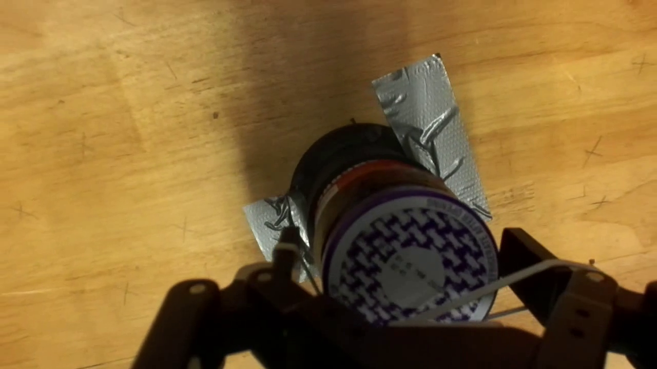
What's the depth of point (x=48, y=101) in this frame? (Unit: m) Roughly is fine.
approx. 0.25 m

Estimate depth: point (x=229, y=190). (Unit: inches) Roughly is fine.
approx. 11 in

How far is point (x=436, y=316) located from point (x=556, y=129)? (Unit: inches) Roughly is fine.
approx. 8 in

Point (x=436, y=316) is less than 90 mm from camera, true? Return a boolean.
false

